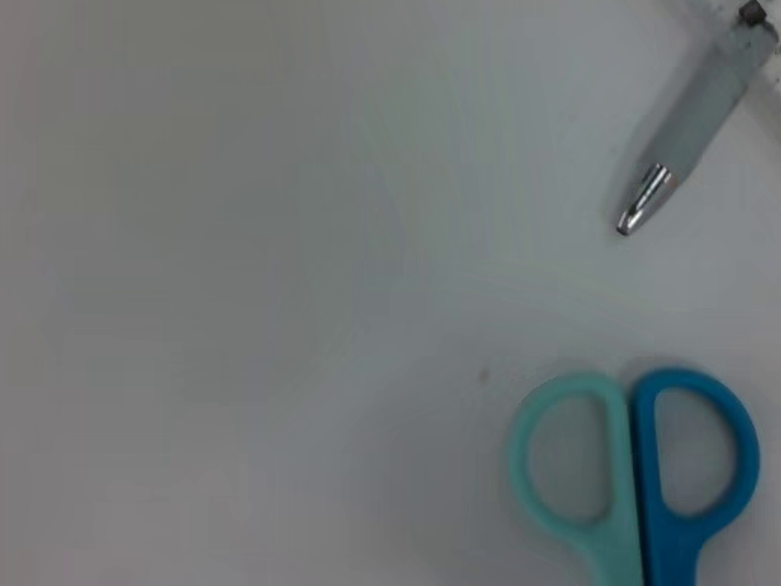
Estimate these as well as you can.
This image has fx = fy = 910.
the silver pen, width
[inches] Reply in plain English.
Answer: 0.4in
Roughly how long would you say the silver pen is, in inches? Reply in plain English.
Answer: 2.3in or so.
What's the depth of the silver pen in this frame, in inches? Reply in plain English.
Answer: Its depth is about 8.0in.
